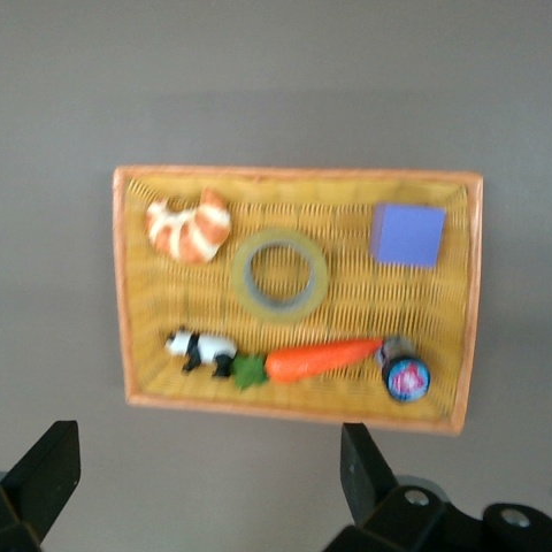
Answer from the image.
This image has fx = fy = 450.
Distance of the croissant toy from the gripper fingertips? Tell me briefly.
I'd put it at 36.9 cm.
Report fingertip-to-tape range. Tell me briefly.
About 37.5 cm.
